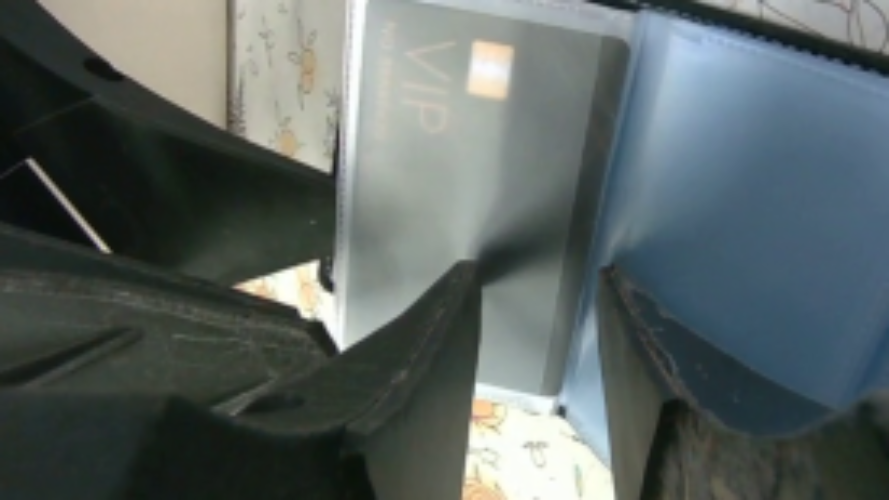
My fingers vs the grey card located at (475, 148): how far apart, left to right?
Left by 1.3 cm.
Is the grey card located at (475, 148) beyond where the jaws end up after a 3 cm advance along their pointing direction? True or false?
False.
